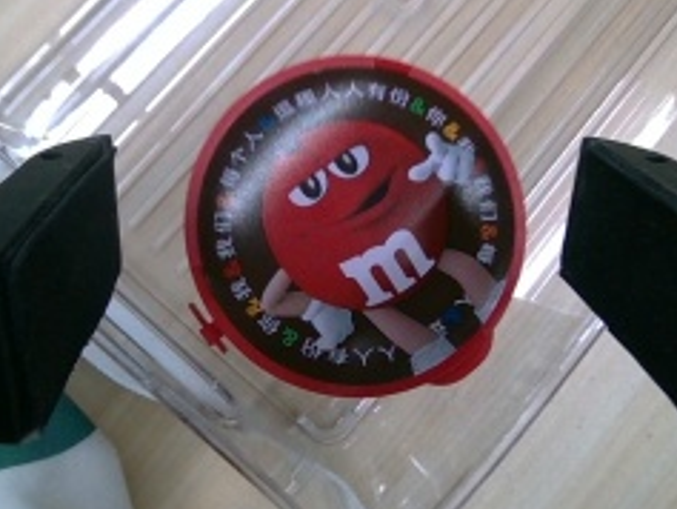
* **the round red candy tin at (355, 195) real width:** 0.060 m
